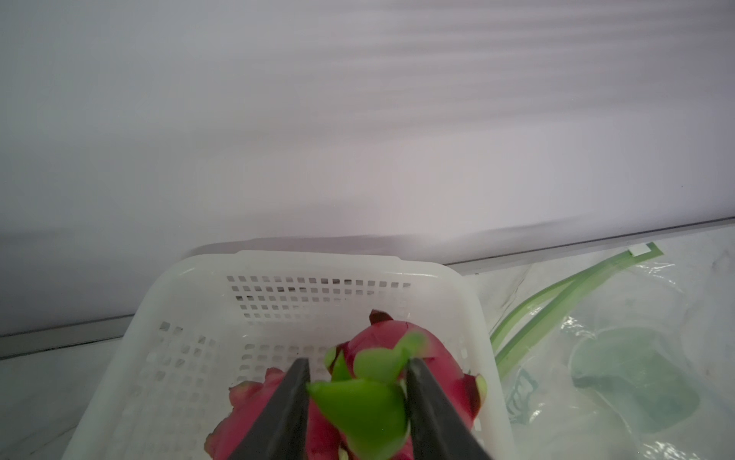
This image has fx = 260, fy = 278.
How far ahead of your fingertips is the white basket seen at (249, 310), counting only the way the gripper faces?
[A] 0.131m
[B] 0.082m
Answer: [A]
Could you tell me how far to the left or right the white basket seen at (249, 310) is from the fingers?
[A] right 0.112m
[B] left 0.112m
Answer: [B]
